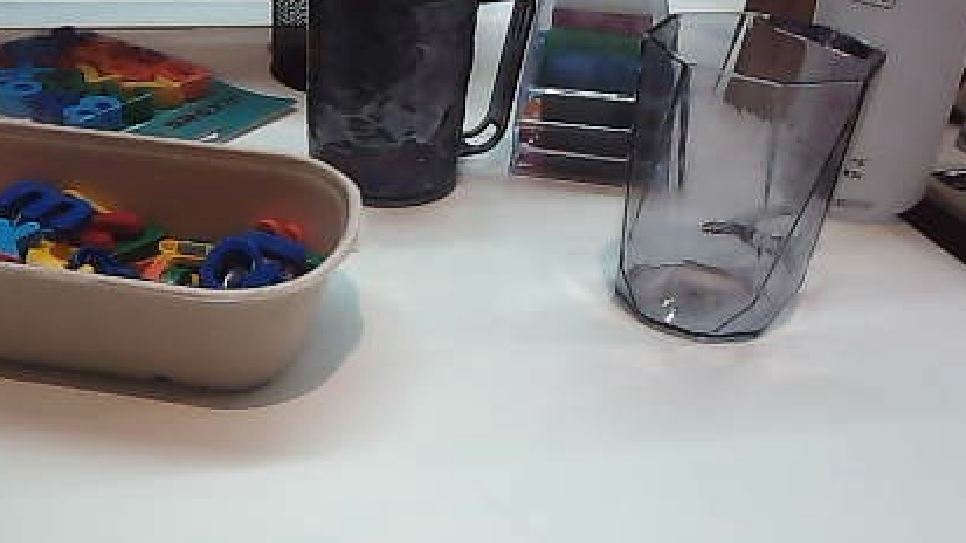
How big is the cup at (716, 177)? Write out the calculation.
Physical size ≈ 12.1 cm
Edge pixels: (663, 325), (775, 17)
Size in the image = sqrt((775 - 663)^2 + (325 - 17)^2) = 328 px
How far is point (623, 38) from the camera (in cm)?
56.0
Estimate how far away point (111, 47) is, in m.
0.604
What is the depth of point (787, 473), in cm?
34.2
